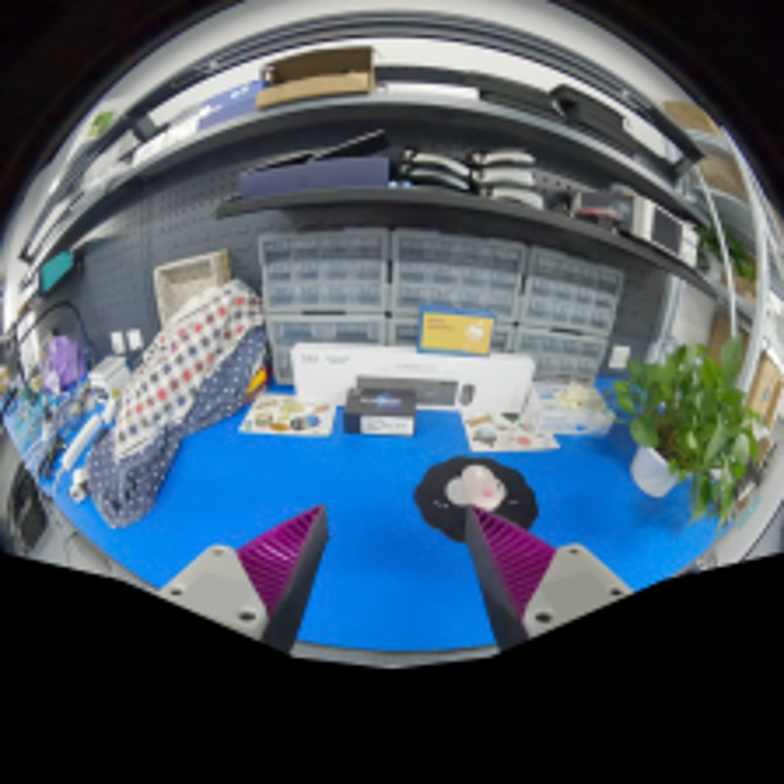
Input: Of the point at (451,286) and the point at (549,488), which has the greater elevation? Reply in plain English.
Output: The point at (451,286) is higher.
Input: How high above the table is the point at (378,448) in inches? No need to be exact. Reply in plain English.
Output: Its height is 0 inches.
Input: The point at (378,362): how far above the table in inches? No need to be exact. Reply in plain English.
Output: It's 5 inches up.
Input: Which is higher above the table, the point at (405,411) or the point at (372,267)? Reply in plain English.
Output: It's the point at (372,267).
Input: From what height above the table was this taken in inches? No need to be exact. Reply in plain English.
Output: It's 16 inches up.
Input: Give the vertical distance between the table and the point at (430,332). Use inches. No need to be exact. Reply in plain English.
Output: It's 8 inches up.
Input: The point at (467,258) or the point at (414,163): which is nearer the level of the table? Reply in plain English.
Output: It's the point at (467,258).
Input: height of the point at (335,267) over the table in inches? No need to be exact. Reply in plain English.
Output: Its height is 12 inches.
